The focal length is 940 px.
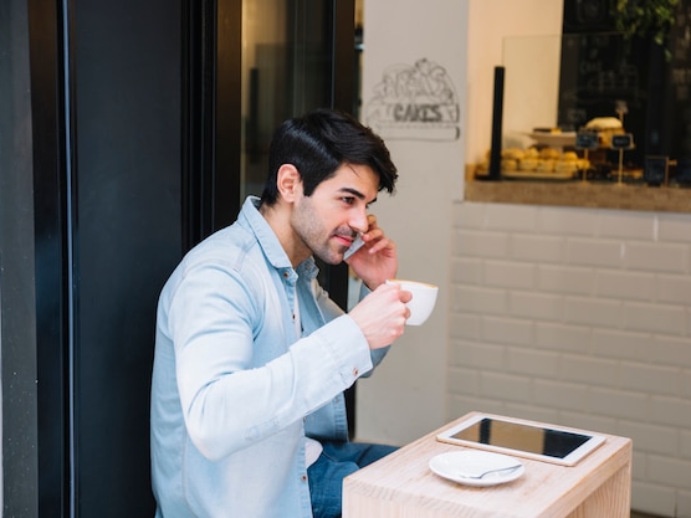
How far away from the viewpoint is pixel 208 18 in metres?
2.09

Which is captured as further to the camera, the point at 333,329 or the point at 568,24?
the point at 568,24

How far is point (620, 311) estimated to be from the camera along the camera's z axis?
3.89 metres

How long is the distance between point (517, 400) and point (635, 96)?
143 centimetres

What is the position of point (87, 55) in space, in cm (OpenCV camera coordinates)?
(-49, -39, 180)

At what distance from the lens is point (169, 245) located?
2.04m

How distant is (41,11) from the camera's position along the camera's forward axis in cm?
170

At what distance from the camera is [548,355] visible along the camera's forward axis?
407 centimetres

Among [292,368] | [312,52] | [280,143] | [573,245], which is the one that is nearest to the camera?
[292,368]

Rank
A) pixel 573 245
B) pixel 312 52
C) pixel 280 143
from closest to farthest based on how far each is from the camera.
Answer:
pixel 280 143 → pixel 312 52 → pixel 573 245

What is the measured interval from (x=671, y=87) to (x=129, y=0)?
2.82 metres

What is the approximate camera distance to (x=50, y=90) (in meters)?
1.73

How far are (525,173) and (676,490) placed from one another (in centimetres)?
147

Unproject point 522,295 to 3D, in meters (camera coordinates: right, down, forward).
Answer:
(0.77, 0.16, 4.10)

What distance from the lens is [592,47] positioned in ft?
13.7

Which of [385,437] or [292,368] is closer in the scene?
[292,368]

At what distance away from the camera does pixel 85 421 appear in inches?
73.8

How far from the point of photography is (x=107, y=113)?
185 centimetres

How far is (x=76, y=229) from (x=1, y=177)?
0.55 ft

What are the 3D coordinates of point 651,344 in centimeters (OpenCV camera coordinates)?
(125, 35, 382)

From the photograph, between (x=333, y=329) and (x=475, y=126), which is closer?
(x=333, y=329)

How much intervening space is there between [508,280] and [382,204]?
69 cm

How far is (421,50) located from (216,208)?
91.1 inches
